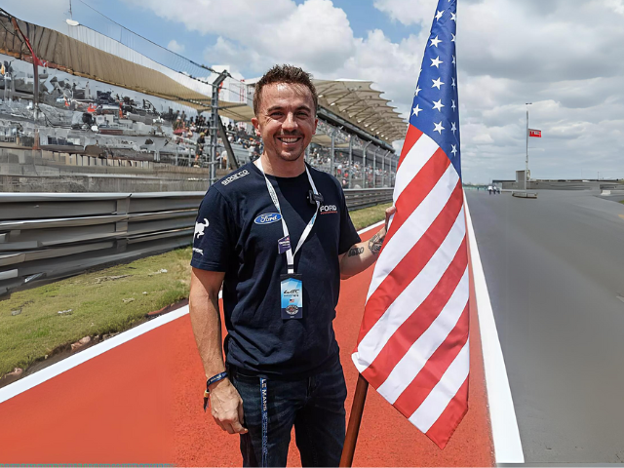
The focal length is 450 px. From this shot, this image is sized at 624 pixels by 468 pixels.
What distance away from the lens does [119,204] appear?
7273 mm

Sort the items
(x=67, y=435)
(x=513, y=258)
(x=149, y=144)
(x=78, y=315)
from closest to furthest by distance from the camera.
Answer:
(x=67, y=435) → (x=78, y=315) → (x=149, y=144) → (x=513, y=258)

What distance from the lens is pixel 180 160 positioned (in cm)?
971

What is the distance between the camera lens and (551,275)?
8367 millimetres

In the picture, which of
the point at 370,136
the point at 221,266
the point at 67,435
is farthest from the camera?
the point at 370,136

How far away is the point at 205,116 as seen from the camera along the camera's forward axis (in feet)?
33.6

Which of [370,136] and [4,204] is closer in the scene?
[4,204]

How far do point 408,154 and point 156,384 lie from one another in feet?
8.90

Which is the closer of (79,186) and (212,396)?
(212,396)

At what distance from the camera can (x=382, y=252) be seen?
7.18 ft

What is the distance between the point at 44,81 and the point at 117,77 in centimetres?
161

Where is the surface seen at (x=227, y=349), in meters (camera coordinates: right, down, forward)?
(-0.38, 0.52, 2.04)

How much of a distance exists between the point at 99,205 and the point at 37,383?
3844mm

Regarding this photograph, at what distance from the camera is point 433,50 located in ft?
7.49

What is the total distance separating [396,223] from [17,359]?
3.63 meters

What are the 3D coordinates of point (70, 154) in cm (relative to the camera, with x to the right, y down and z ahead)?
(-362, -119, 675)

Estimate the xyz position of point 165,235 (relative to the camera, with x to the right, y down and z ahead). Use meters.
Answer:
(-2.78, 0.03, 8.52)

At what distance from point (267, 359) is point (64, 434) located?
1924 mm

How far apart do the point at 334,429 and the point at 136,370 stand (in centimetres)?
236

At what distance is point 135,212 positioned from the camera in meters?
7.62

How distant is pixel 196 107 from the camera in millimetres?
9891

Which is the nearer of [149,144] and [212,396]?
[212,396]

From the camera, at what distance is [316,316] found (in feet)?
6.43
